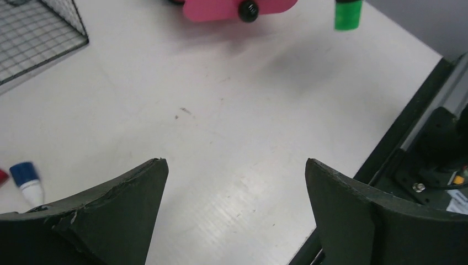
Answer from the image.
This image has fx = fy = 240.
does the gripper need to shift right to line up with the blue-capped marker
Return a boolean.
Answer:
False
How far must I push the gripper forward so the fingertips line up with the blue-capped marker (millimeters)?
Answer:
50 millimetres
